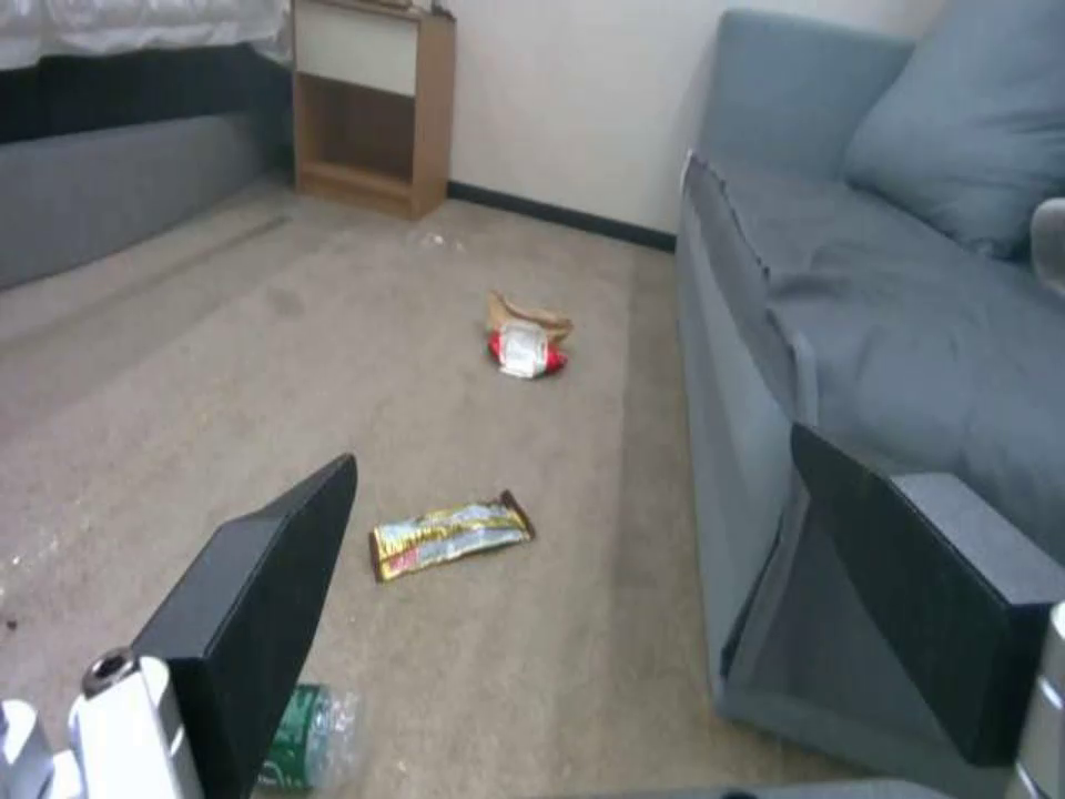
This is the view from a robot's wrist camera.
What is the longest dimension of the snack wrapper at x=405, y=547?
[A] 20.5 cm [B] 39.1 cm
A
